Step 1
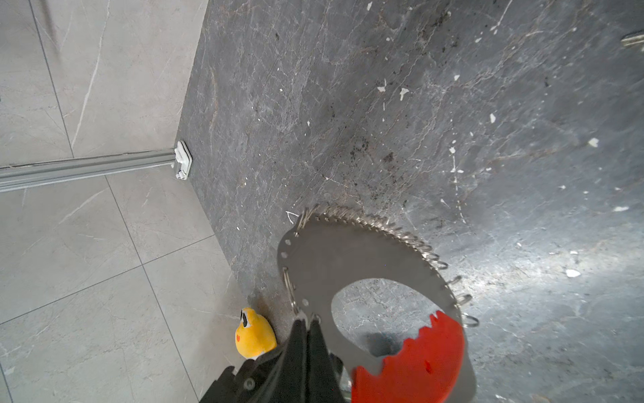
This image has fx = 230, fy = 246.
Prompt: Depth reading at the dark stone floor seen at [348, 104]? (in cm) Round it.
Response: 28

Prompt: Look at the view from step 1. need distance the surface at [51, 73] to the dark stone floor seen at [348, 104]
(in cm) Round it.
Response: 54

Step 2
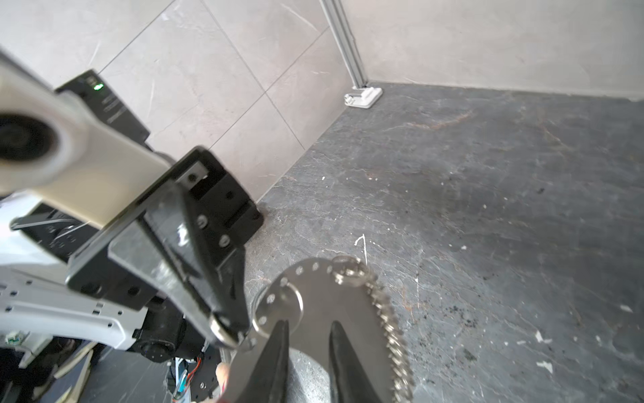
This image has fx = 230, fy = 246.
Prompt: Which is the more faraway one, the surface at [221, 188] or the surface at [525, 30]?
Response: surface at [525, 30]

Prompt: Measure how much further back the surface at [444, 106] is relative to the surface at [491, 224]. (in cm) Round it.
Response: 17

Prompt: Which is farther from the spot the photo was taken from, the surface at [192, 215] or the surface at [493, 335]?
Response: surface at [493, 335]

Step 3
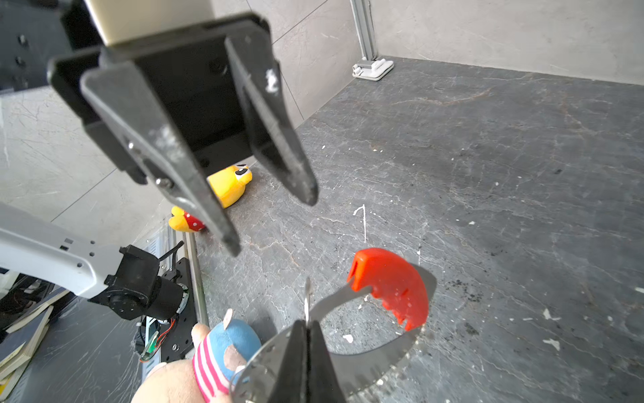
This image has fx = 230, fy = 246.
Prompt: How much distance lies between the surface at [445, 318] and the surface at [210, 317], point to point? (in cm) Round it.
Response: 36

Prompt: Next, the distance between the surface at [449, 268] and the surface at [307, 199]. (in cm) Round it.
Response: 27

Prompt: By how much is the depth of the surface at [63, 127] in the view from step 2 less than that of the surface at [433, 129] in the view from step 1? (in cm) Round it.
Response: 13

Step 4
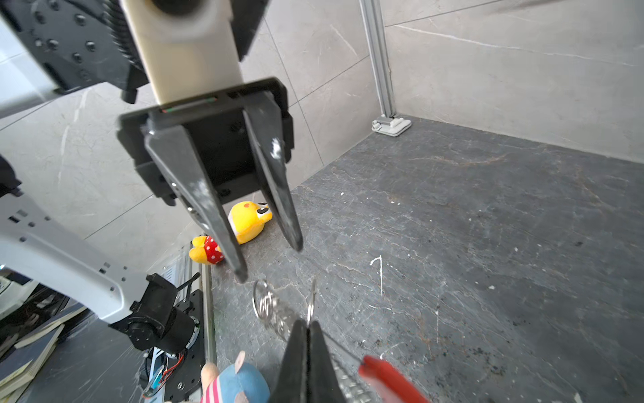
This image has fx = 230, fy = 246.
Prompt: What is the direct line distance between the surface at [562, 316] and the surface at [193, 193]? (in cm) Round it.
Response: 39

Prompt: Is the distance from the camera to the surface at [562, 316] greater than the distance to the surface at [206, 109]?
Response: yes

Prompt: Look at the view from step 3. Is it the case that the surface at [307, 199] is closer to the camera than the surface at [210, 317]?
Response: yes

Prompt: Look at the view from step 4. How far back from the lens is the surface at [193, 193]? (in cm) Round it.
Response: 11

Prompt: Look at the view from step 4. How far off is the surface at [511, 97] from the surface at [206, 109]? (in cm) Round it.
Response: 59

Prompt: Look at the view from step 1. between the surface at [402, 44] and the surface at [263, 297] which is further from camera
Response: surface at [263, 297]

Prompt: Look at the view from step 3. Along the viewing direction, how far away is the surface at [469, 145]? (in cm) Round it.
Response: 37

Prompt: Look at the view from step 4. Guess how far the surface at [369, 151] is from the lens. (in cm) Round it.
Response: 65

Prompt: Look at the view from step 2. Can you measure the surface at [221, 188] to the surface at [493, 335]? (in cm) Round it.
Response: 33

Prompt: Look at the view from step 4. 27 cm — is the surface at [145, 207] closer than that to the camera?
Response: no

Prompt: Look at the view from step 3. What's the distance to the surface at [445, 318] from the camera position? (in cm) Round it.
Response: 26

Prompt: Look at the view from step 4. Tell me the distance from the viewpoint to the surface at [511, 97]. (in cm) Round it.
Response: 45

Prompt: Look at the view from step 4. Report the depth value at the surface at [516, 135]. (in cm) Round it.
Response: 48

